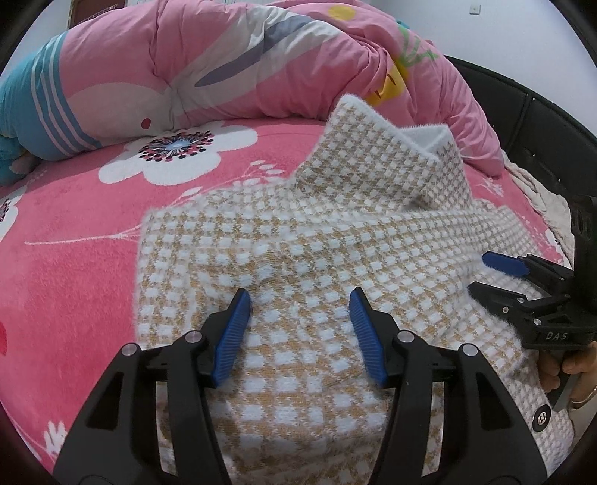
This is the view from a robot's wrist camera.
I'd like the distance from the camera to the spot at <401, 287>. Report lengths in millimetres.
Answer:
around 133 mm
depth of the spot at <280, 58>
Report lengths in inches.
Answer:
around 11.7 in
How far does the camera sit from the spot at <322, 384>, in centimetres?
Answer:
around 8.8 cm
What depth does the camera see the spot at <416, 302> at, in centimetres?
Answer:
around 12.3 cm
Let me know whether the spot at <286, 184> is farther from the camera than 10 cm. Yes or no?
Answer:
yes
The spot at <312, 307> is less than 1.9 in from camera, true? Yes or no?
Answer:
no
